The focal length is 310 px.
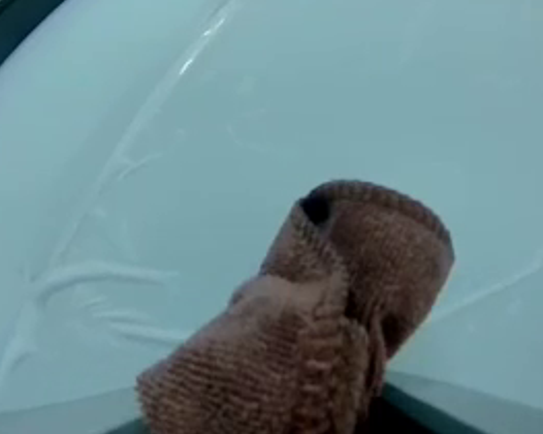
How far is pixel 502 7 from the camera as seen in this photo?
174 millimetres

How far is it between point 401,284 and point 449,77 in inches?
5.83

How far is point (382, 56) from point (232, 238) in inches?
5.73

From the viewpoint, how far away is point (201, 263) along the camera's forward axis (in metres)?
0.146

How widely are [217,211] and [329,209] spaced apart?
0.276 ft

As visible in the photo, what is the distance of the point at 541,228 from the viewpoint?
109 mm

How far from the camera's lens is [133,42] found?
26.4cm

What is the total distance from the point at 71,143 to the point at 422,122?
24.2cm

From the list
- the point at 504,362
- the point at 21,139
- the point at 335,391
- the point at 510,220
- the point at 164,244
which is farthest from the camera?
the point at 21,139

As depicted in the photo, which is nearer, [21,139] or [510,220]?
[510,220]

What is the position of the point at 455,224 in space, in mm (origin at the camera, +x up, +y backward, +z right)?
(-3, -122, 79)

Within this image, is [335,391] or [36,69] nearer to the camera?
[335,391]

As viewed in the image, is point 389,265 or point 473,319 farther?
point 473,319

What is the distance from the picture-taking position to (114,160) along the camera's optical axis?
19.3 cm

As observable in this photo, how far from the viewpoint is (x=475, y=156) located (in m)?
0.132

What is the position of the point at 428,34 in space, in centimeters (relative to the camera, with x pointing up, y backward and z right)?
(12.5, -17.7, 10.4)

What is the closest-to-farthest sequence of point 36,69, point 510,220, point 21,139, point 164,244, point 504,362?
1. point 504,362
2. point 510,220
3. point 164,244
4. point 21,139
5. point 36,69

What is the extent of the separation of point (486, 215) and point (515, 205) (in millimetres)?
16

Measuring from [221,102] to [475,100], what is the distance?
152 millimetres

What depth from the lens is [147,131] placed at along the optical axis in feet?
0.647

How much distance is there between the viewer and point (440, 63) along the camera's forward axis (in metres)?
0.163

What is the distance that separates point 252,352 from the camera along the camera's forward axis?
0.068 m

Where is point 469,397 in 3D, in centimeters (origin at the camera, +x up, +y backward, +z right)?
(-7.1, -9.7, 7.4)
